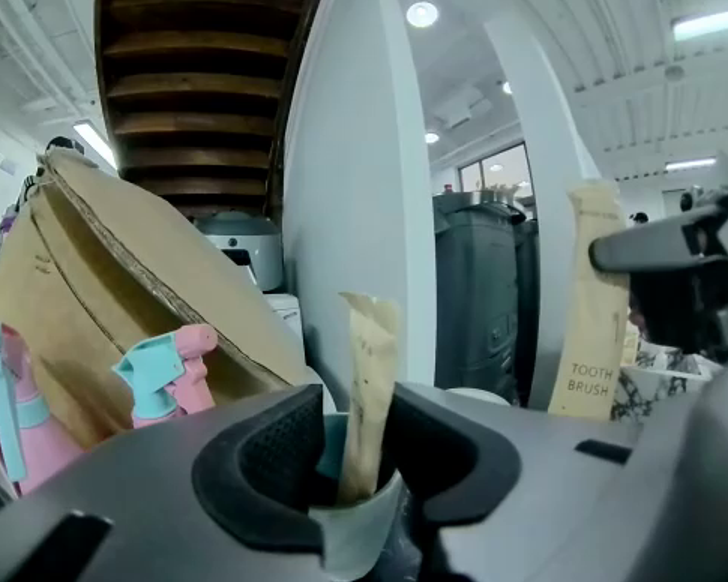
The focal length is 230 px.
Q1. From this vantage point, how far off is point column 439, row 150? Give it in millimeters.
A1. 5633

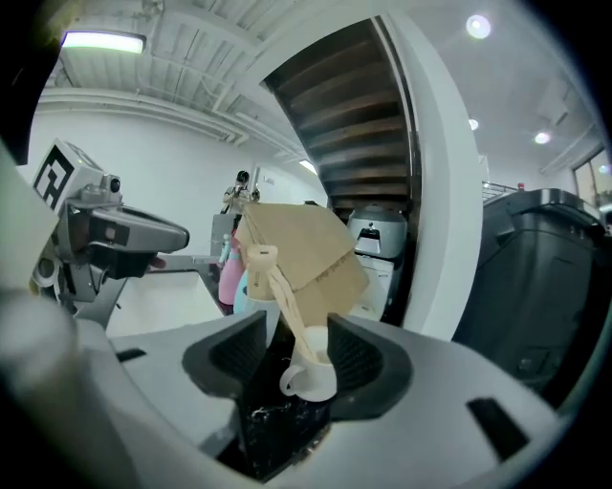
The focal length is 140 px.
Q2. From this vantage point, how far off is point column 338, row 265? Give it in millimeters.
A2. 544

